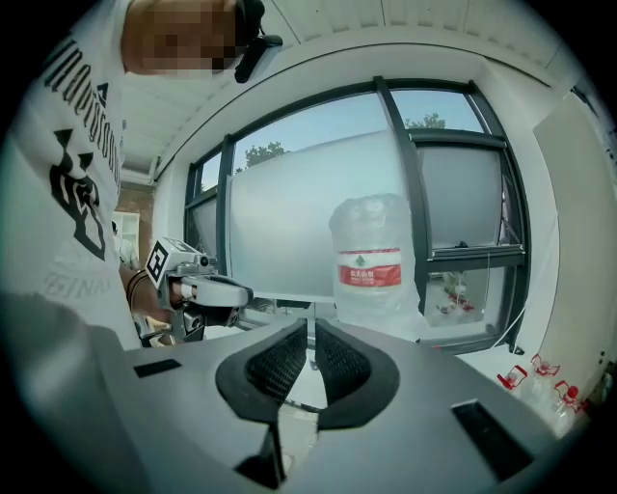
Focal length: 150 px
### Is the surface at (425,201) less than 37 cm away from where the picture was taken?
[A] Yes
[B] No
[B]

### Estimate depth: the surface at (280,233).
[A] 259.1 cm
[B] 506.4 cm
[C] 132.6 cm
[C]

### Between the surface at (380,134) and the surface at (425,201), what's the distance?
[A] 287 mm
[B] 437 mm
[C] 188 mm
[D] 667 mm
[D]

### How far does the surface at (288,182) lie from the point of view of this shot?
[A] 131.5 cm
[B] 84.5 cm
[A]

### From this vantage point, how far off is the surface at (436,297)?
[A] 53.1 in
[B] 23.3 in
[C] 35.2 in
[C]

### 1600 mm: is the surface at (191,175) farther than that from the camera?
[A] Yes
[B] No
[A]

